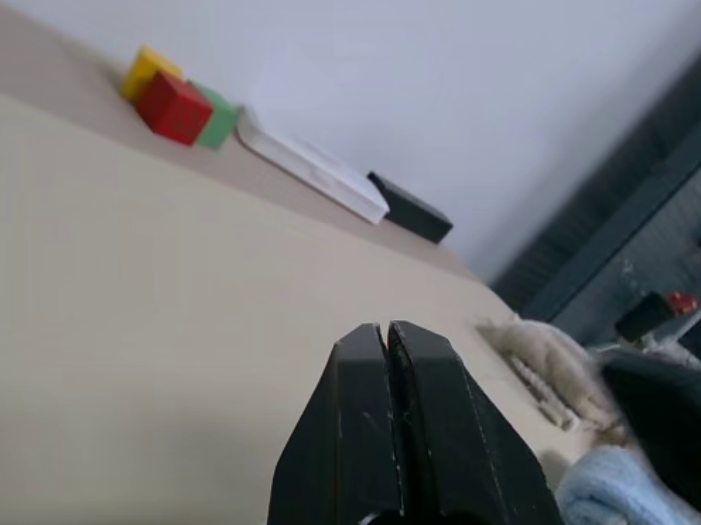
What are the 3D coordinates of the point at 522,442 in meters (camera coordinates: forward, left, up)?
(0.068, -0.021, -0.022)

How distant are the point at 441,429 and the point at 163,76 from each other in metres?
0.431

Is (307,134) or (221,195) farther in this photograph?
(307,134)

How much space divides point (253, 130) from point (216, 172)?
133 mm

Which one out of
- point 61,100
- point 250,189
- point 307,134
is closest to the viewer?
point 61,100

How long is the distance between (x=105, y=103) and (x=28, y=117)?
10.9 centimetres

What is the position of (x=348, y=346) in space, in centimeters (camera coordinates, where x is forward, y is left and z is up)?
(8.5, 0.0, -1.3)

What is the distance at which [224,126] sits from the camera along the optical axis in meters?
0.485

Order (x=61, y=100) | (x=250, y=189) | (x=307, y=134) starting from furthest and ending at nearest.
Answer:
1. (x=307, y=134)
2. (x=250, y=189)
3. (x=61, y=100)

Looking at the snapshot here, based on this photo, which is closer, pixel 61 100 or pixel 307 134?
pixel 61 100

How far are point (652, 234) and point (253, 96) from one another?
924 mm

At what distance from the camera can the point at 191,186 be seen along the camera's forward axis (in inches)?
15.37

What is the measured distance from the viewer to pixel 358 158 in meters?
0.772

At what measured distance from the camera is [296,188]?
576mm

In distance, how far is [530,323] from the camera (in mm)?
581

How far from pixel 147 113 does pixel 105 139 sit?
82mm

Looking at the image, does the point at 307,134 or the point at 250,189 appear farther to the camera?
the point at 307,134

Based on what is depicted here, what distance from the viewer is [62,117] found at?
0.346 m

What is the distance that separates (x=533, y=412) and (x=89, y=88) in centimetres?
44.8

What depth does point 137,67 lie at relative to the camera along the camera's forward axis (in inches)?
17.53

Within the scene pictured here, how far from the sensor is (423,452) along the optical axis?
2.52 inches

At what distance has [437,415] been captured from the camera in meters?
0.068

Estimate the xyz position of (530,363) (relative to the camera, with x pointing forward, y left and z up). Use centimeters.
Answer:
(54.2, -17.5, -9.9)
